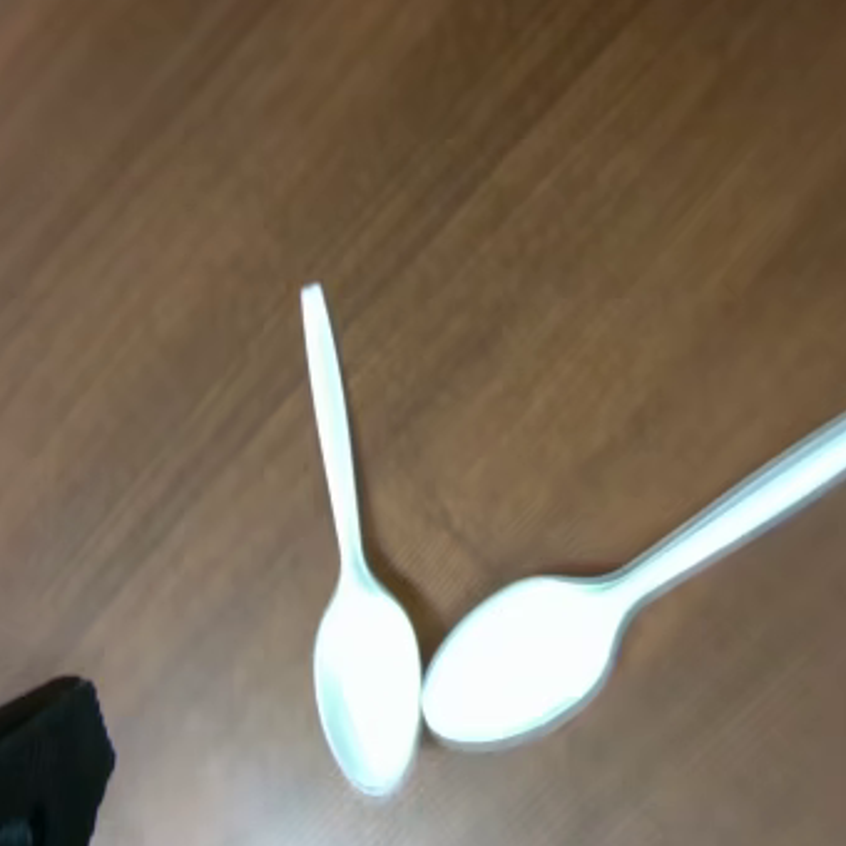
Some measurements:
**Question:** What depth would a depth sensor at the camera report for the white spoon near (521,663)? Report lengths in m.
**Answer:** 0.235 m.

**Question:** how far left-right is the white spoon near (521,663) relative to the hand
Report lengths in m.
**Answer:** Right: 0.007 m.

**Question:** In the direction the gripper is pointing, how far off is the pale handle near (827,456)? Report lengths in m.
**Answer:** 0.132 m.

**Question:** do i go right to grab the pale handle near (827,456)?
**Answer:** Yes.

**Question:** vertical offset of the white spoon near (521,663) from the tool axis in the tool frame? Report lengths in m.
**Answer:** Down: 0.089 m.

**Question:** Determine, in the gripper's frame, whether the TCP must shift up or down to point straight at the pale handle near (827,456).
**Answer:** Down.

